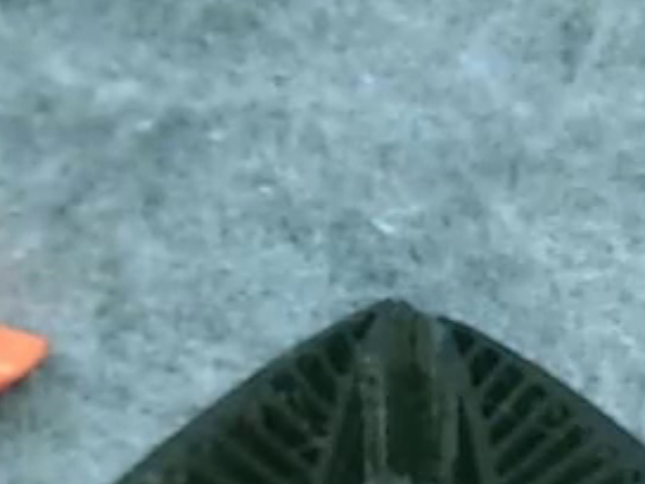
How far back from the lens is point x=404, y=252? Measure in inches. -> Point x=404, y=252 sits about 4.6 inches away.
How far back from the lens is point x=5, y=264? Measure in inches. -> Point x=5, y=264 sits about 4.8 inches away.
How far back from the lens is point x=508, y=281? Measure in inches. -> Point x=508, y=281 sits about 4.5 inches away.
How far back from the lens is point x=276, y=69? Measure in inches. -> Point x=276, y=69 sits about 4.4 inches away.
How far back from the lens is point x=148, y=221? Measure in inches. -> Point x=148, y=221 sits about 4.7 inches away.
